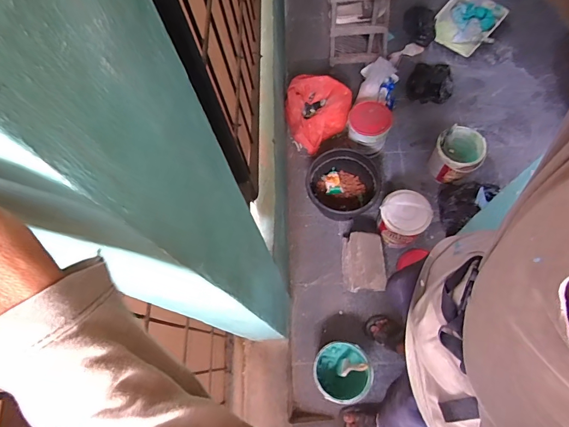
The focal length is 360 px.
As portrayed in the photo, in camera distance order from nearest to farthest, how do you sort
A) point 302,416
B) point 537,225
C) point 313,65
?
point 537,225
point 302,416
point 313,65

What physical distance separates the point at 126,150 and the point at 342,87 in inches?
62.64

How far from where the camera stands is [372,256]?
1362 mm

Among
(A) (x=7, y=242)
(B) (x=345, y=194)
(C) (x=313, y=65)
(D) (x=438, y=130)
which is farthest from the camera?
(C) (x=313, y=65)

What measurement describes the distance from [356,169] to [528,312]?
128.8 centimetres

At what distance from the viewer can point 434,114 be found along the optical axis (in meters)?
1.749

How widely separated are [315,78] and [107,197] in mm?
1590

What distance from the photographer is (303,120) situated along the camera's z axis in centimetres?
168.3

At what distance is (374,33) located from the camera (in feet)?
5.523

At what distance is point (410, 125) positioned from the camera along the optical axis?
1738 mm

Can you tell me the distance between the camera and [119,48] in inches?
8.50

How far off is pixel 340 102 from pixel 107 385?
5.401 feet

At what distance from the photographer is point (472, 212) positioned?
1394 mm

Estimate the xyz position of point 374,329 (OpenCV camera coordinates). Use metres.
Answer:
(0.348, 0.447, 1.398)

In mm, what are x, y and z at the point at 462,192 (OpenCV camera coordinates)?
(713, -84, 1456)

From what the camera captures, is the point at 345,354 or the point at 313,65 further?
the point at 313,65

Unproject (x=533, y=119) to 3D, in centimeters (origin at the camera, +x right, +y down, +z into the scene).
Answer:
(117.3, -44.1, 170.8)

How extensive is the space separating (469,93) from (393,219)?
855 mm

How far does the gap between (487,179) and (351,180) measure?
0.642 meters

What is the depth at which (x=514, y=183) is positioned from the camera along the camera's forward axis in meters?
0.996

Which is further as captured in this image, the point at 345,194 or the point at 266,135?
the point at 345,194

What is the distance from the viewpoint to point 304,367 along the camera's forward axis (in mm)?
1400

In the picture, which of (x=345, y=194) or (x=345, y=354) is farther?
(x=345, y=194)
